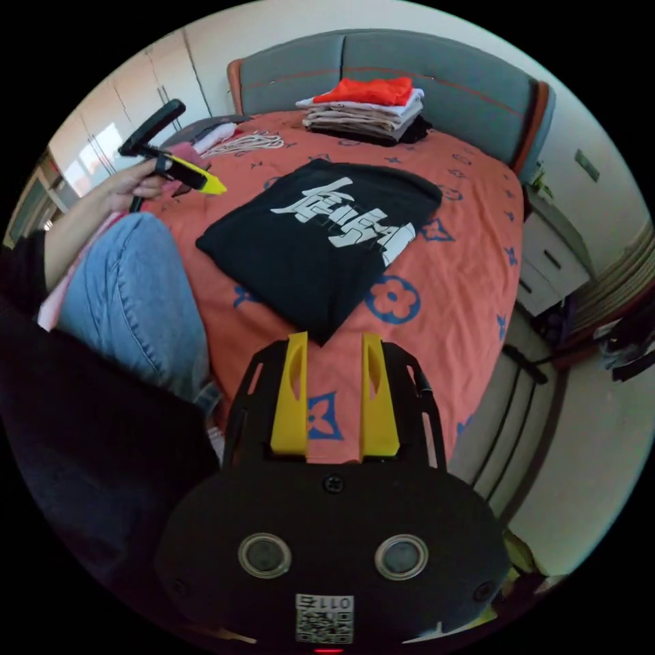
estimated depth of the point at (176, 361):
9.1 inches
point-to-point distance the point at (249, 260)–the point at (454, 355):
13.9 inches
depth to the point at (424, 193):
12.7 inches
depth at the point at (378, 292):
11.0 inches
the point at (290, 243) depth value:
11.5 inches
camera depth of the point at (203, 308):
11.4 inches
